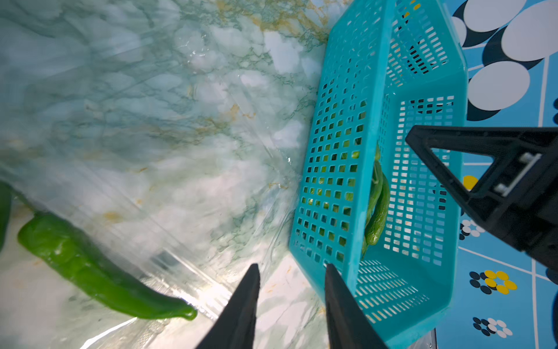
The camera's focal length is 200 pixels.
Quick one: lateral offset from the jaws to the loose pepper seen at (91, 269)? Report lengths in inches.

4.4 inches left

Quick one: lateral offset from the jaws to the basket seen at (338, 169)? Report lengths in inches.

1.7 inches right

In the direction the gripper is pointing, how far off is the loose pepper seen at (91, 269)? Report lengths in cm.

1.2 centimetres

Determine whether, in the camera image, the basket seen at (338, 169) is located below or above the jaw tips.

above

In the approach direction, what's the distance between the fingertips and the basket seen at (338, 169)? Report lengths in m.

0.084 metres

